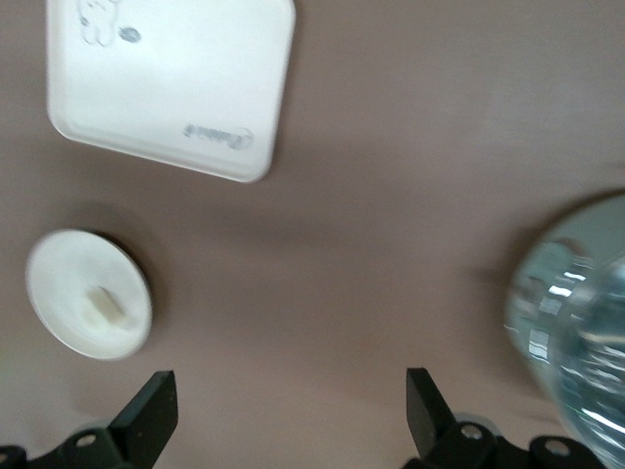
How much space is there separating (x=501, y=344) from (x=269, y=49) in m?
0.44

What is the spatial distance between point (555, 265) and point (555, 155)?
122 millimetres

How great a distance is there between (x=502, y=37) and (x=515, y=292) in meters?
0.26

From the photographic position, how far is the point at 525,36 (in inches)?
14.93

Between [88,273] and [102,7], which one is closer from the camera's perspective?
[102,7]

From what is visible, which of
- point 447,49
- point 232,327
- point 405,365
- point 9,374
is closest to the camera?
point 447,49

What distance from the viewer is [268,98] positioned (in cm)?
45.2

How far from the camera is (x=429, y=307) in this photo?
0.48 meters

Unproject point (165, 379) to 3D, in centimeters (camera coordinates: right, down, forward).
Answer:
(-5.3, 5.2, 14.0)

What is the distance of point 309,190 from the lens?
18.67 inches

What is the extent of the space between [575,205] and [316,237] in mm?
289

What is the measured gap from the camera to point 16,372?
692mm

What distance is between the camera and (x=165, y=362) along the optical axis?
604mm

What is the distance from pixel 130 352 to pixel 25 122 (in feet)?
1.18

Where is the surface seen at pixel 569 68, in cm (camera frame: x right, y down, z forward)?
(25.4, -16.4, 37.8)

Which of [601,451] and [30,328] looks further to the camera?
[30,328]

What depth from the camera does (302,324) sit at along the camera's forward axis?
1.730ft

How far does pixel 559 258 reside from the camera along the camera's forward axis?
0.36 meters

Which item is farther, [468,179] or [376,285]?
[376,285]

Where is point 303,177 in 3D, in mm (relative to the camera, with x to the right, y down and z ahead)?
(-11, -69, 472)

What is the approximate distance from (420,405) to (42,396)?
802 millimetres

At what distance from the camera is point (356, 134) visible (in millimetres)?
443

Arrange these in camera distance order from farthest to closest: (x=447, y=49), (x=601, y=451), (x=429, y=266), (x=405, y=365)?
(x=405, y=365), (x=429, y=266), (x=447, y=49), (x=601, y=451)
